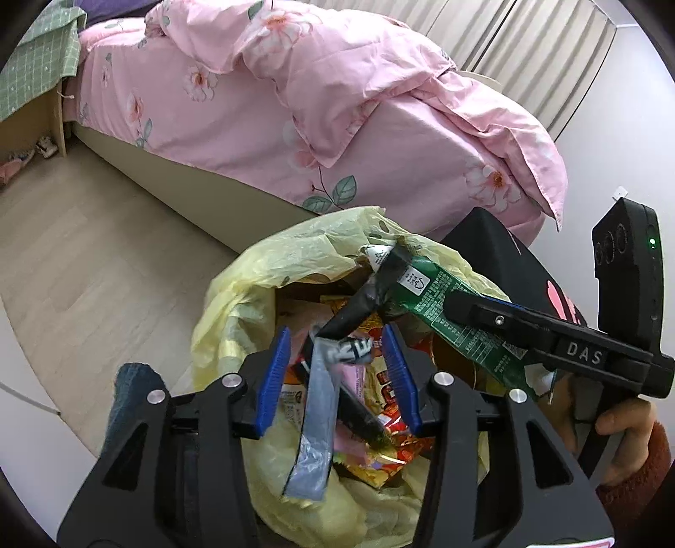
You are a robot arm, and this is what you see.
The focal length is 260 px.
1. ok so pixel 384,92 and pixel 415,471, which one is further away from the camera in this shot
Pixel 384,92
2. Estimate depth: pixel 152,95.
43.5 cm
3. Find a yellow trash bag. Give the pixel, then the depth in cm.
262,270, 13.3 cm
